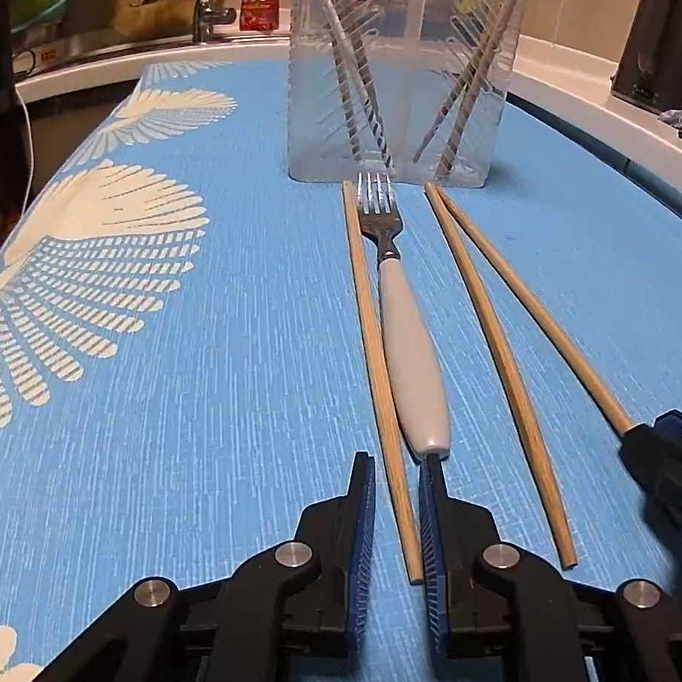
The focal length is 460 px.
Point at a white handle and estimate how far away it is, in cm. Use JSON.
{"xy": [411, 362], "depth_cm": 15.7}
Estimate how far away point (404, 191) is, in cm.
28.8
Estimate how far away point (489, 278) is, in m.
0.22
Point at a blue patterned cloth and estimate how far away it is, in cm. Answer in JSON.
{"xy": [146, 389], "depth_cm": 14.5}
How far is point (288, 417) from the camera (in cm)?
14.6
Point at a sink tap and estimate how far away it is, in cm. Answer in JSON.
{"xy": [204, 12], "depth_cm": 80.7}
